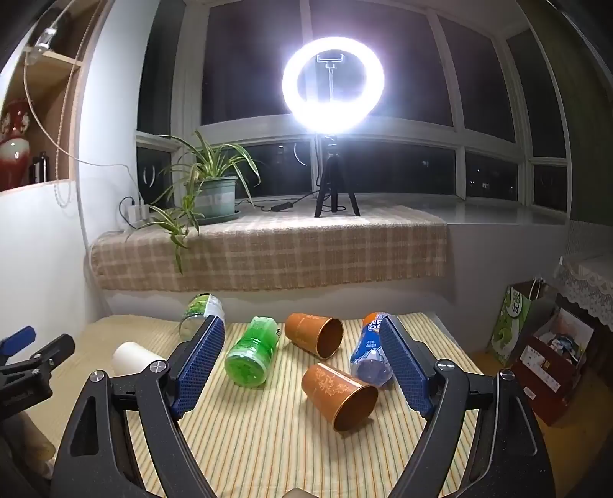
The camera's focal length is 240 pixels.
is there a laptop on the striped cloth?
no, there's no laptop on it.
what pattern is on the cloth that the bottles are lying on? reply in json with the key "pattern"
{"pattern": "striped"}
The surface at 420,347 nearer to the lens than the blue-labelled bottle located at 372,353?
Yep.
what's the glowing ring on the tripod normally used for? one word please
lighting
